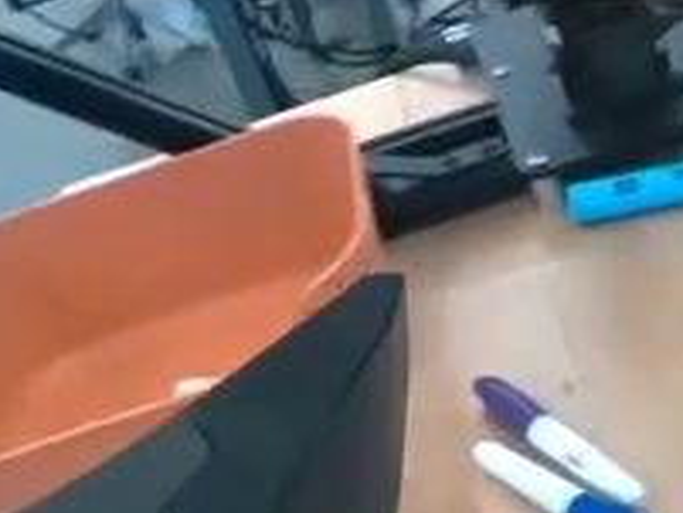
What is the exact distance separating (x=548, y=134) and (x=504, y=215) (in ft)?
0.17

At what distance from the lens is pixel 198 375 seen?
513mm

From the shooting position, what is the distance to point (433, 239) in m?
0.55

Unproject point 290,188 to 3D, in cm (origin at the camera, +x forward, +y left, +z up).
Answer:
(50.4, 2.1, 3.1)

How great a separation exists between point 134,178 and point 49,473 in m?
0.15

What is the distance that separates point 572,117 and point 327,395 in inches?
17.91

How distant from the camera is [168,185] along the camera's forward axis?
0.51 m

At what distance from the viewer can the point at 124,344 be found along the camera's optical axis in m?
0.54

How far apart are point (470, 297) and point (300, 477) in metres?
0.43

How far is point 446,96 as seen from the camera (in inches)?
24.05

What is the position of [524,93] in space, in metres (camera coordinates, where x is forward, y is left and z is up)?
(0.526, -0.090, 0.079)

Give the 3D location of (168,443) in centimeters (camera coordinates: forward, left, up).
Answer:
(7.5, 1.1, -1.2)

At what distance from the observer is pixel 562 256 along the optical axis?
49.5 cm

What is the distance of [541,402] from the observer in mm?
423

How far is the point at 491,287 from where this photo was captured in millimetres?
498

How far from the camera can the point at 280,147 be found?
49.5 cm

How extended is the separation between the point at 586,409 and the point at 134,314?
22.7cm
